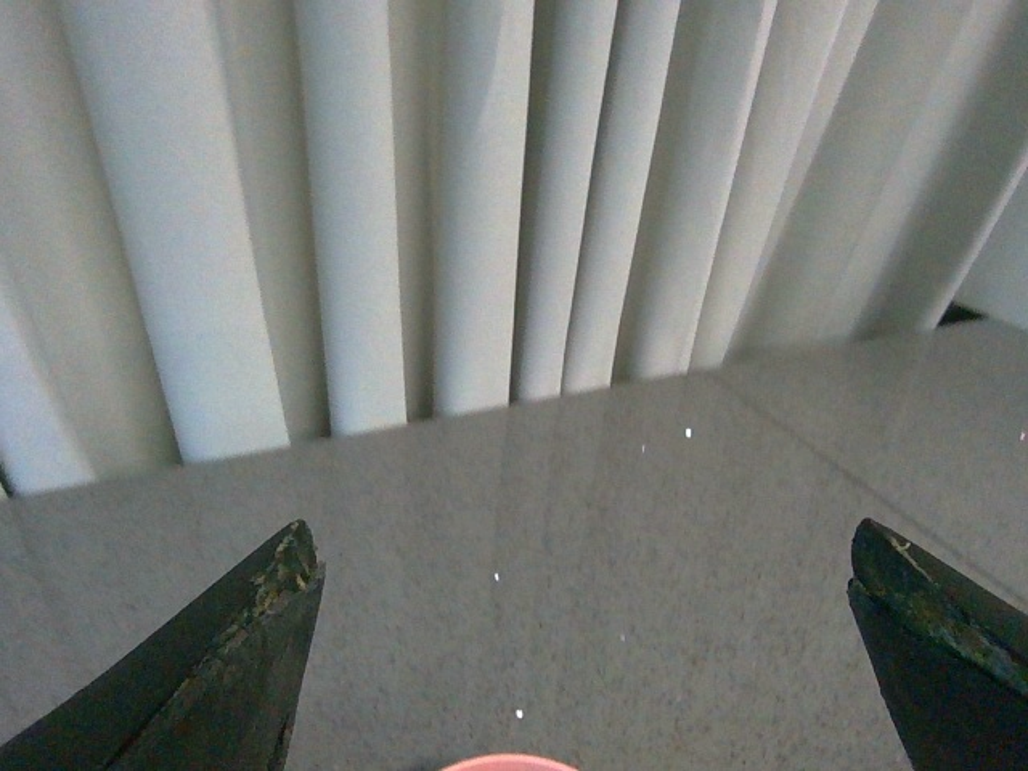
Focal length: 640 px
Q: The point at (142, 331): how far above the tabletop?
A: 4.7 in
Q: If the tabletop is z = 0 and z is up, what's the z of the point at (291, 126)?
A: 10.8 in
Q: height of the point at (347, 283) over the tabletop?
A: 6.3 in
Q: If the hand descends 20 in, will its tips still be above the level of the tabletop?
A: Nope
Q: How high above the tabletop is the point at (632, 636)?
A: 0.0 in
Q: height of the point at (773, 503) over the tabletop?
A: 0.0 in
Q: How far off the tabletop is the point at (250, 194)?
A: 9.0 in
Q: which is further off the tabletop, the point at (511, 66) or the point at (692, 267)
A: The point at (511, 66)
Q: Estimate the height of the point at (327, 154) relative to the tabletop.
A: 10.2 in
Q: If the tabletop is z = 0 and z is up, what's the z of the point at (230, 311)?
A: 5.7 in
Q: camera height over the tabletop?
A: 13.8 in
